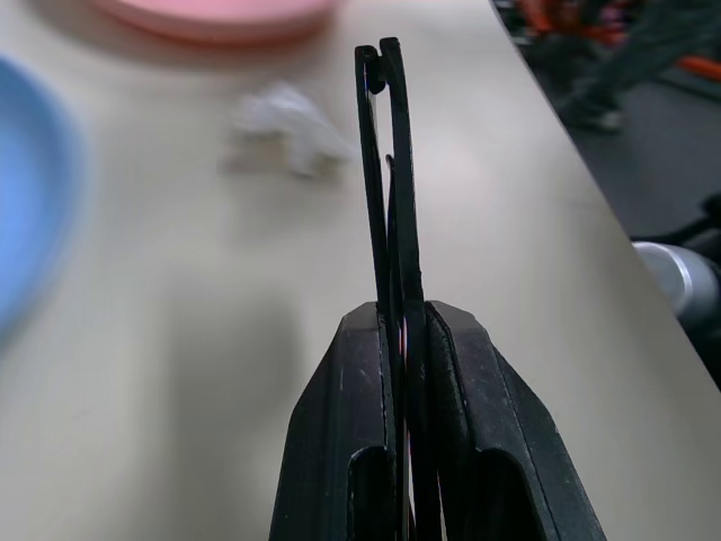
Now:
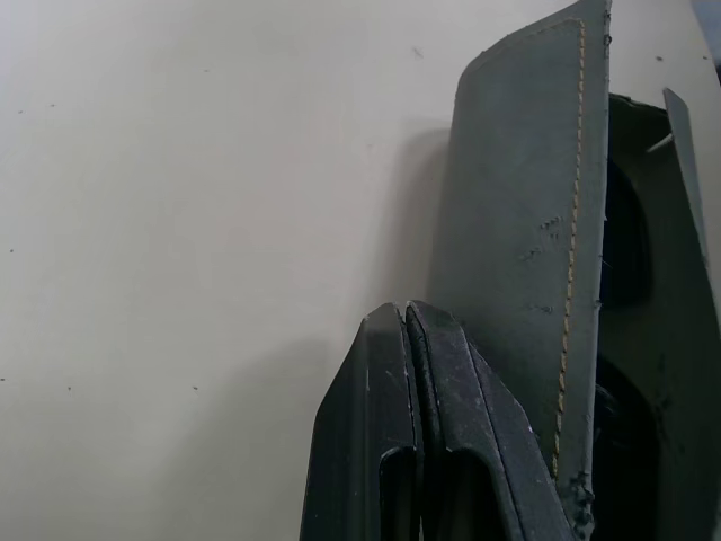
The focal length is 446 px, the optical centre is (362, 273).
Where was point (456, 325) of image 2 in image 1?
on the gripper
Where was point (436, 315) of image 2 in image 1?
on the gripper
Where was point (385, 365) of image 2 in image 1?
on the gripper
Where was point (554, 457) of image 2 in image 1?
on the gripper
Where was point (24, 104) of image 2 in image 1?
out of view
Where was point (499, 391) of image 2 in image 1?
on the gripper
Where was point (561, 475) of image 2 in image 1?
on the gripper
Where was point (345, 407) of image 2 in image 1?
on the gripper
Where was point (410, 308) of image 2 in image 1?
on the gripper
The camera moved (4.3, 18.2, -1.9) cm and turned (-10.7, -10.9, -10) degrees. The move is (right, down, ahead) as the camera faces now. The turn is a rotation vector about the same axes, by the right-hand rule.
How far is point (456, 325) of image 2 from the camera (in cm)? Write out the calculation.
In image 1: it moves with the camera, so can't triangulate
Depth by eye ~ 8.2 cm
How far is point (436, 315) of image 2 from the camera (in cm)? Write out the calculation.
In image 1: it moves with the camera, so can't triangulate
Depth by eye ~ 8.6 cm
